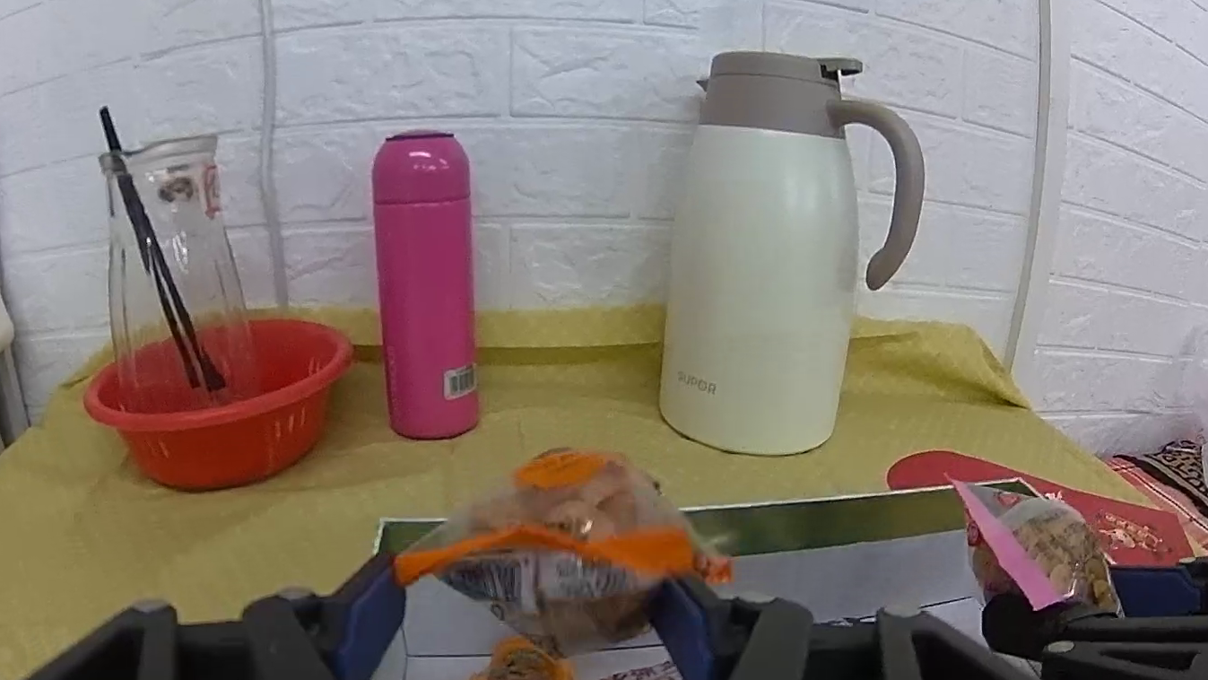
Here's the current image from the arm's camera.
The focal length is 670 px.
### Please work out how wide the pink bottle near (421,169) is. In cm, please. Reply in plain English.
The real-world width of the pink bottle near (421,169) is close to 6.1 cm.

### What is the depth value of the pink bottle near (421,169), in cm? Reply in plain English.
The pink bottle near (421,169) appears at a camera distance of 38.4 cm.

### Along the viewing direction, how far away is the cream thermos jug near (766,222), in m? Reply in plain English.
Measured from the camera, the cream thermos jug near (766,222) is 0.379 m away.

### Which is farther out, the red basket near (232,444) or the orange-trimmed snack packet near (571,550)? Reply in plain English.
Of the two, the red basket near (232,444) and the orange-trimmed snack packet near (571,550), the farther is the red basket.

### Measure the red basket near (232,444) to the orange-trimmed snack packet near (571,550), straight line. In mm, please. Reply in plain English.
In the real scene, the red basket near (232,444) and the orange-trimmed snack packet near (571,550) are separated by 293 mm, point to point.

